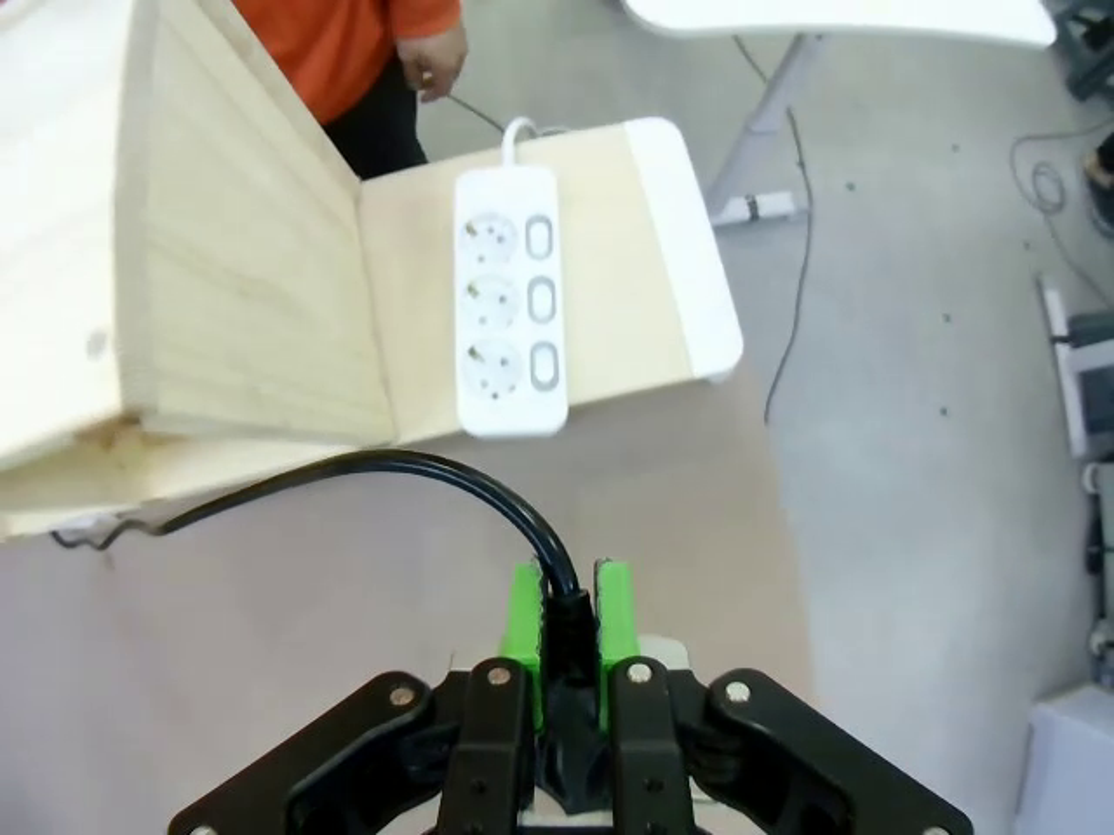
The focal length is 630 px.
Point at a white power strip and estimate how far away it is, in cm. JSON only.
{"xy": [509, 300], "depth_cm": 38.9}
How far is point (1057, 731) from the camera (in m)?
1.20
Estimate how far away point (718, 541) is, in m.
0.47
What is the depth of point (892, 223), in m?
1.42
